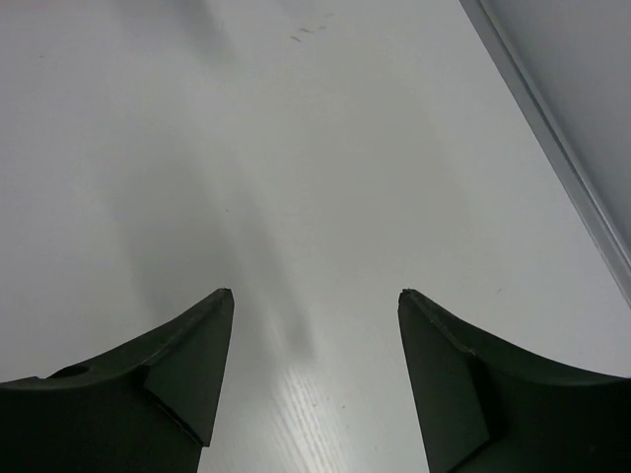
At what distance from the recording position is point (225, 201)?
0.38 m

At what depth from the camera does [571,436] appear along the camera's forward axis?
54 millimetres

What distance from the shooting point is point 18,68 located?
374 mm

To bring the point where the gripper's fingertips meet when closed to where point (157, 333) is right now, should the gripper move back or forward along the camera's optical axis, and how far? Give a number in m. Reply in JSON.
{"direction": "back", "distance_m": 0.050}

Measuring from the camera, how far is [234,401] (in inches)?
13.51

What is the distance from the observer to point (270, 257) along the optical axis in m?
0.38

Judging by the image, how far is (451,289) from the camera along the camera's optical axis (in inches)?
15.75

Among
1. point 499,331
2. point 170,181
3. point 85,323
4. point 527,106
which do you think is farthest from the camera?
point 527,106

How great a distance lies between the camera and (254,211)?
1.256 ft

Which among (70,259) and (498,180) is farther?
(498,180)

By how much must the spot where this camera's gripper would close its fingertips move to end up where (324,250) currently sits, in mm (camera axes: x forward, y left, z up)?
(237, -5, 12)

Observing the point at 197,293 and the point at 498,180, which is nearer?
the point at 197,293

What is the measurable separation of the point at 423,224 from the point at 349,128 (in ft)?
0.43

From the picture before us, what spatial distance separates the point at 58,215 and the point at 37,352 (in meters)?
0.12

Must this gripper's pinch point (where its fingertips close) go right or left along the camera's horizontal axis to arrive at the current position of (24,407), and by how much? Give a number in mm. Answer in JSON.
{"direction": "left", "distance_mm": 33}

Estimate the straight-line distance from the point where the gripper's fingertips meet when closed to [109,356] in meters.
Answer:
0.08

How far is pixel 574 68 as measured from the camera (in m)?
0.47

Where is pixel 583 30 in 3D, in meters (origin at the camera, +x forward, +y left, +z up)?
(0.447, -0.304, 0.247)

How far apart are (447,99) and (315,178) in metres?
0.19

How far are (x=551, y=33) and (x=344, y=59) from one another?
0.890ft

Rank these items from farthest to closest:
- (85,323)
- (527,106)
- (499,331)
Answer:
(527,106), (499,331), (85,323)

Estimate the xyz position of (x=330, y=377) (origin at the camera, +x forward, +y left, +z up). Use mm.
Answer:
(361, -7, -127)

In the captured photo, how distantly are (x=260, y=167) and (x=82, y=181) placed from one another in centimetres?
16.7

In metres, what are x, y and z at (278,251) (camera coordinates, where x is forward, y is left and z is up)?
(0.378, 0.043, -0.010)

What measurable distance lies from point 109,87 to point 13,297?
21.7 centimetres

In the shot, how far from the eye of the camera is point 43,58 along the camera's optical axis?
380mm

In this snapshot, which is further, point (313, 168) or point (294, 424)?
point (313, 168)
